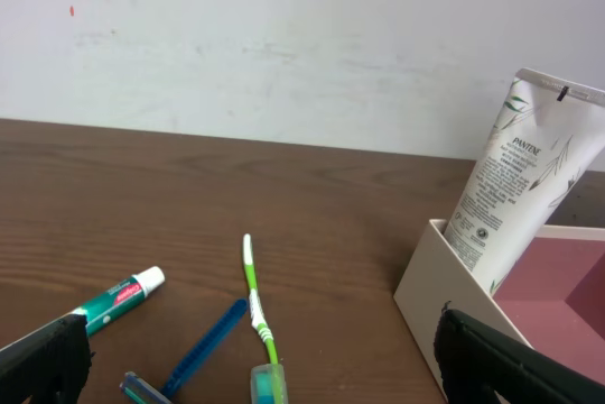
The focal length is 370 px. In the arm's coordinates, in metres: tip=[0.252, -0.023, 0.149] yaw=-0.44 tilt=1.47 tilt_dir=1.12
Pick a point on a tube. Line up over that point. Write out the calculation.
Tube: pixel (550, 135)
Going straight down, the gripper lands: below the image
Error right in the image: about 0.175 m
Error up in the image: about 0.143 m
Image right, in the arm's axes = (cos(yaw), sin(yaw)) = (cos(-0.44), sin(-0.44)) = (0.905, -0.426)
Image up, in the arm's axes = (-sin(yaw), cos(yaw)) = (0.426, 0.905)
Move = error right * image right + error up * image up = 0.175 * (0.905, -0.426) + 0.143 * (0.426, 0.905) = (0.219, 0.055) m
Target = tip + move = (0.252, -0.023) + (0.219, 0.055) = (0.471, 0.032) m
Length of the move = sqrt(0.219^2 + 0.055^2) = 0.226 m
Lined up to begin with (within 0.02 m)? 0.226 >= 0.02, so no
